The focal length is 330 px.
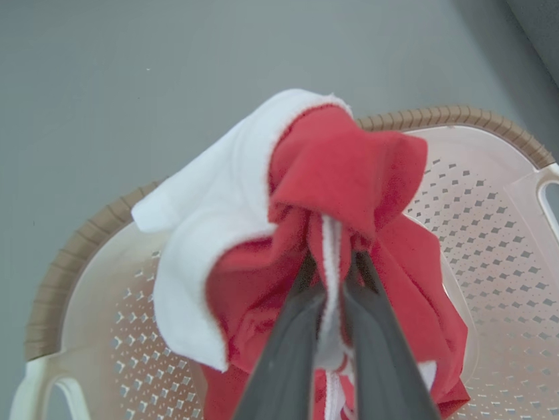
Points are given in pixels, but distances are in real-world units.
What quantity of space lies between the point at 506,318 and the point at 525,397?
65 mm

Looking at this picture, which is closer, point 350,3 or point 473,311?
point 473,311

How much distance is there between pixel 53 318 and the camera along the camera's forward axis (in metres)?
0.158

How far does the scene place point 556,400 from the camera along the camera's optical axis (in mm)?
163

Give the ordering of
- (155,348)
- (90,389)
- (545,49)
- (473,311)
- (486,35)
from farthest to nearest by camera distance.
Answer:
1. (486,35)
2. (545,49)
3. (473,311)
4. (155,348)
5. (90,389)

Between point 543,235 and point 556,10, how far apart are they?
28.6cm

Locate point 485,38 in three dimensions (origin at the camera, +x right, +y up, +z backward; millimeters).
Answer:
(282, 238, -417)

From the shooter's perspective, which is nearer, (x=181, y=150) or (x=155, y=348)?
(x=155, y=348)

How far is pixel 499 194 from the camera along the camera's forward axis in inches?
9.12

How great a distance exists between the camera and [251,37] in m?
0.397

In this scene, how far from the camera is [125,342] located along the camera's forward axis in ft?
0.622

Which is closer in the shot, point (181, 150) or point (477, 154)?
point (477, 154)

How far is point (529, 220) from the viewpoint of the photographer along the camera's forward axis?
21.3 centimetres

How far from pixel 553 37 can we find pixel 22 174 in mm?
575

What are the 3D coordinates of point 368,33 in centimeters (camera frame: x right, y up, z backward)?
(11.3, 22.2, -40.9)

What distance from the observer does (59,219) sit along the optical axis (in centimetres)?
33.2

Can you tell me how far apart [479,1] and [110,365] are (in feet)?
1.935

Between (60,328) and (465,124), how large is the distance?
0.263 m

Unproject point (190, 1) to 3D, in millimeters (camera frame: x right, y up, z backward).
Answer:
(-100, 239, -404)

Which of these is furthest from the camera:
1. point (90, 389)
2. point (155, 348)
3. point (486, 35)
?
point (486, 35)

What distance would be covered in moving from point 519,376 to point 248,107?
0.354 meters

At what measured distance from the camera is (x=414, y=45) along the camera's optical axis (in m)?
0.410

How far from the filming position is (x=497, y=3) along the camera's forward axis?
1.414 ft
